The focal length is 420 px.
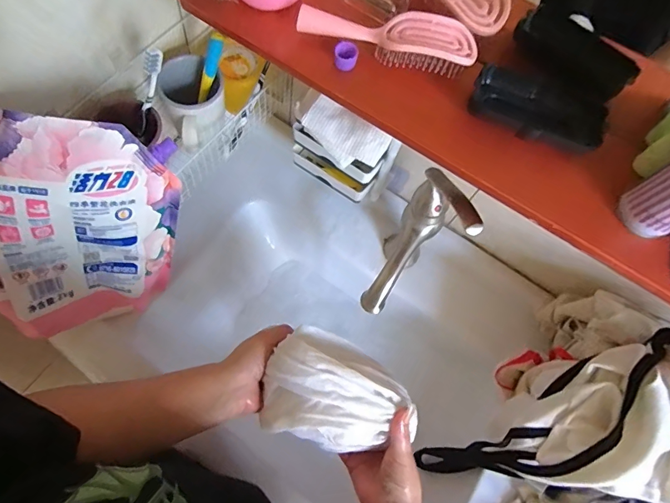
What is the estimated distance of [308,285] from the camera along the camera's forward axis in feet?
2.371

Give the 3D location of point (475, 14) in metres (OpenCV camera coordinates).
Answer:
(0.130, -0.222, 0.405)

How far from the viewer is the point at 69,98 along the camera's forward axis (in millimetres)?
461

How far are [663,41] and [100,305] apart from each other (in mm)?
994

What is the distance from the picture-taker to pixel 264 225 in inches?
26.96

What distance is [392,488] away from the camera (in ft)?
1.424

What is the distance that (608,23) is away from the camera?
0.751m

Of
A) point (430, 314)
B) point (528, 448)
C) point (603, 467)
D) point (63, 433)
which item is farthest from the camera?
point (430, 314)

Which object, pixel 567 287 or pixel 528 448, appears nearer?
pixel 528 448

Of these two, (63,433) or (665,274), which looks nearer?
(63,433)

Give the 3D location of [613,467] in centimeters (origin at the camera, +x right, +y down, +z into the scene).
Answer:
(27.3, 21.3, 44.0)

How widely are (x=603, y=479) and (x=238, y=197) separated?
1.828 ft

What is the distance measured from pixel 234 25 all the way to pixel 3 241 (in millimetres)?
324

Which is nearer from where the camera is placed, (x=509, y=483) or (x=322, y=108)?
(x=322, y=108)

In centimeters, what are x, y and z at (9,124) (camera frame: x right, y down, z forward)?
(-29.4, -11.5, 34.8)

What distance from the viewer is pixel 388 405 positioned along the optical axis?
436 mm

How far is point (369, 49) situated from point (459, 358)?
45.5 centimetres

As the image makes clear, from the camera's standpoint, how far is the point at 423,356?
0.669 metres

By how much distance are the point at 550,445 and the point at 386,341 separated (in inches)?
10.38

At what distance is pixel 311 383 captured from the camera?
41.3cm

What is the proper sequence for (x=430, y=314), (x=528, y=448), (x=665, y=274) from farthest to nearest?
(x=430, y=314) > (x=528, y=448) > (x=665, y=274)

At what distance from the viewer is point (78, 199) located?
387 millimetres

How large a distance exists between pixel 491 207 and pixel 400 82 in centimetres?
28.4
